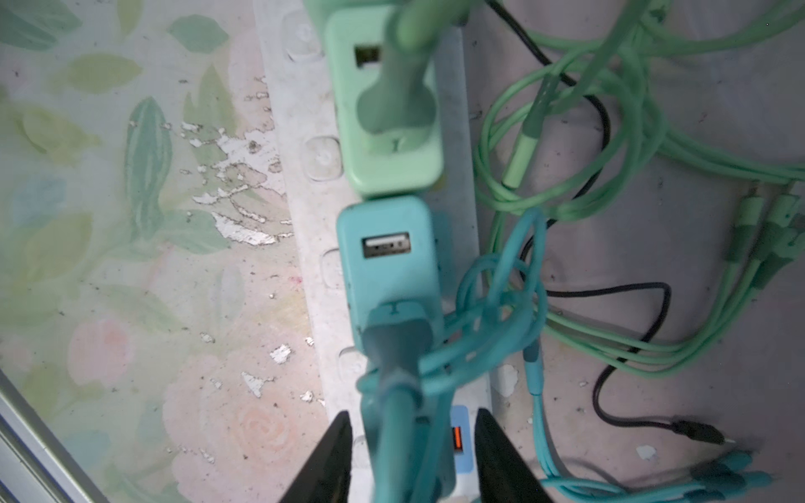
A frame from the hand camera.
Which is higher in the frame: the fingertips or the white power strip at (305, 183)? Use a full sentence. In the frame, the white power strip at (305, 183) appears higher than the fingertips.
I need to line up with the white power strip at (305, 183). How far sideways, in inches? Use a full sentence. For the fingers to line up with the white power strip at (305, 183), the hand should shift 1.5 in to the left.
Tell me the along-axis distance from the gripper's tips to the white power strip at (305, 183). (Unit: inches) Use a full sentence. Depth-wise, along the approach, the white power strip at (305, 183) lies in front of the fingers by 1.9 in.
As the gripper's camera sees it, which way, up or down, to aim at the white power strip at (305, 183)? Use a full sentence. Going by the hand-eye camera, the hand must shift toward the white power strip at (305, 183) up.
